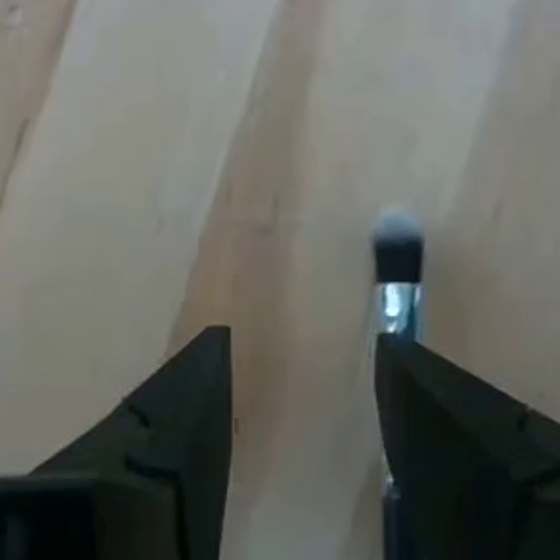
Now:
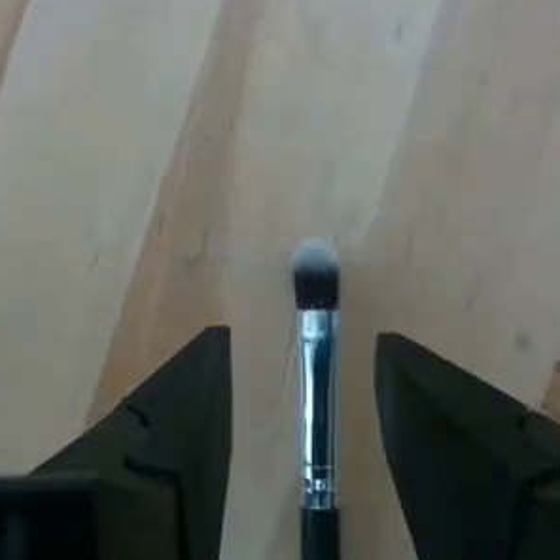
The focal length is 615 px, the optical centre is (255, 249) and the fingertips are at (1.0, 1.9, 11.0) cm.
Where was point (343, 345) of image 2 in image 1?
[427, 318]
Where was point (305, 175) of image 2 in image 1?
[384, 138]
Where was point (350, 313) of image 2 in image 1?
[435, 284]
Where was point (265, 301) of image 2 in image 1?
[343, 269]
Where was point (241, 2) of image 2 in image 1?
out of view
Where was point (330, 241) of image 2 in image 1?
[411, 210]
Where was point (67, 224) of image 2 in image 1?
[130, 192]
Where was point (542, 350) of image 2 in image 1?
out of view
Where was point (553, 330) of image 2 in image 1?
out of view
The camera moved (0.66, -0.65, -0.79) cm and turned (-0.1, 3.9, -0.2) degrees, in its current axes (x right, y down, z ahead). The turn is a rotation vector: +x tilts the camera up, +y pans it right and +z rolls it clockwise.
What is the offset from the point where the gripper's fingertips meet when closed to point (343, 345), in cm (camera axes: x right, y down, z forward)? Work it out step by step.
Match in image 1: (427, 318)
Lens distortion: small
Corrected for the turn = (427, 318) rotated by (0.1, -3.9, 0.2) degrees = (382, 316)
Disparity in x = 382 - 343 = 39 px
Pixels from centre = 382 - 255 = 127 px
Depth = (focal length * move right - pixels from centre * move ahead) / disparity = (615 * 0.66 - 127 * (-0.79)) / 39 = (405.9 - (-100.33)) / 39 = 506.23 / 39 = 13.0 cm
Right of the camera = (x - centre x) * depth / focal length = (343 - 255) * 13.0 / 615 = 1.9 cm
Down from the camera = (y - centre y) * depth / focal length = (345 - 249) * 13.0 / 615 = 2.0 cm
From the fingertips = (right, down, depth) - fingertips = (1.9, 2.0, 13.0) - (1.0, 1.9, 11.0) = (0.9, 0.1, 2.0) cm
If I closed now, would that point be between the fingertips? no
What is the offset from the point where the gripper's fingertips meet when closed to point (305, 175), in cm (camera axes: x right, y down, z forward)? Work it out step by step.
Match in image 1: (384, 138)
Lens distortion: small
Corrected for the turn = (384, 138) rotated by (0.1, -3.9, 0.2) degrees = (341, 139)
Disparity in x = 341 - 305 = 36 px
Pixels from centre = 341 - 255 = 86 px
Depth = (focal length * move right - pixels from centre * move ahead) / disparity = (615 * 0.66 - 86 * (-0.79)) / 36 = (405.9 - (-67.94)) / 36 = 473.84 / 36 = 13.2 cm
Right of the camera = (x - centre x) * depth / focal length = (305 - 255) * 13.2 / 615 = 1.1 cm
Down from the camera = (y - centre y) * depth / focal length = (175 - 249) * 13.2 / 615 = -1.6 cm
From the fingertips = (right, down, depth) - fingertips = (1.1, -1.6, 13.2) - (1.0, 1.9, 11.0) = (0.1, -3.5, 2.2) cm
If I closed now, would that point be between the fingertips? no
